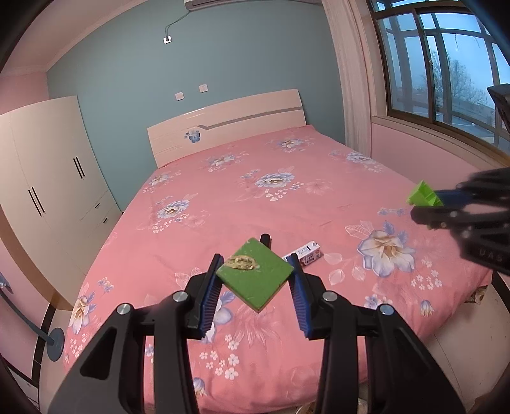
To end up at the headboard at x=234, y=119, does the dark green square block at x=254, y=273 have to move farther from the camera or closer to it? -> farther
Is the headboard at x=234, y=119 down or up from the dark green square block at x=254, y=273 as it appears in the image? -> up
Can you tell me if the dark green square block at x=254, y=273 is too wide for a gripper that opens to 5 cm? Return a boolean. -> False
